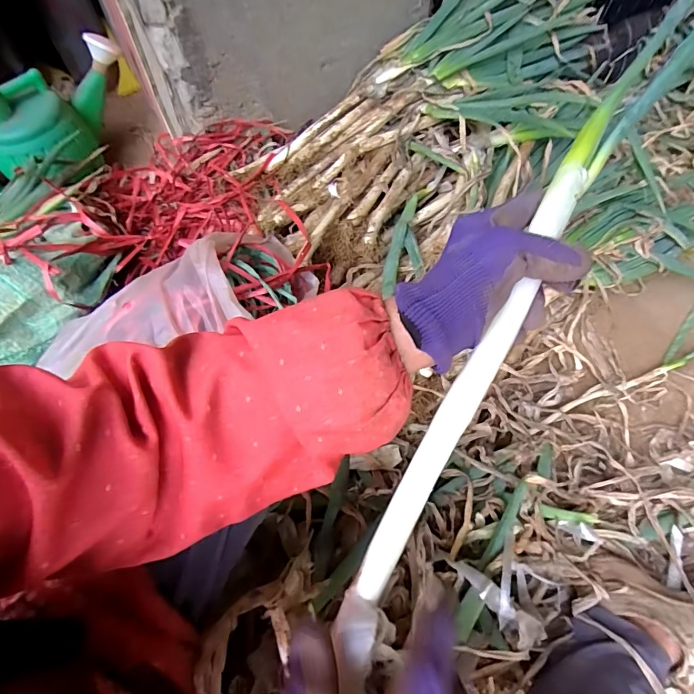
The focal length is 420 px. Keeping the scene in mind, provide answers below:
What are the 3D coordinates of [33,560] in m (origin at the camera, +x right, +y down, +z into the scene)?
(-0.145, 0.098, 0.205)

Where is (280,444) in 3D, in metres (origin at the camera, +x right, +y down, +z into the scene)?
(-0.041, 0.059, 0.265)

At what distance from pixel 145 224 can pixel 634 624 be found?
1098 mm

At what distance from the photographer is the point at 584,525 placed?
588 mm

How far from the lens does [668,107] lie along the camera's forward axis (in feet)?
3.447

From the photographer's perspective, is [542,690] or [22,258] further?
[22,258]

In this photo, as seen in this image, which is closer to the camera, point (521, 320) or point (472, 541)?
point (521, 320)

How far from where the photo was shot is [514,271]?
0.856 ft

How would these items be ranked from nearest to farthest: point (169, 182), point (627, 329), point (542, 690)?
1. point (542, 690)
2. point (627, 329)
3. point (169, 182)

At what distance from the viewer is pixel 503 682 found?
0.569 metres

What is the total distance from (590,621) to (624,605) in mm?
50

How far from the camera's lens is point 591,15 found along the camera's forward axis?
845 millimetres

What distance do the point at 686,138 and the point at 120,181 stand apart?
1417 mm

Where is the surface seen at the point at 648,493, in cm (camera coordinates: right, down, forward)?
(45.5, 21.8, 64.2)

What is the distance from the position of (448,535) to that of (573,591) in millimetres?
185

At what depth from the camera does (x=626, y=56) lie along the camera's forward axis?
1078 mm

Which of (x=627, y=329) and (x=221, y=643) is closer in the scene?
(x=221, y=643)

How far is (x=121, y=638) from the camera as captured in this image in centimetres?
30.8

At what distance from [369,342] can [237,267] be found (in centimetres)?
45.4

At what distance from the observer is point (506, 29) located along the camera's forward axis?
812 mm

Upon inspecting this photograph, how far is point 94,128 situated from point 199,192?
14.90 inches

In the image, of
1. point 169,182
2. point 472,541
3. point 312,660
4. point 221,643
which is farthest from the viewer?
point 169,182

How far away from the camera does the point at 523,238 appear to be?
0.259m
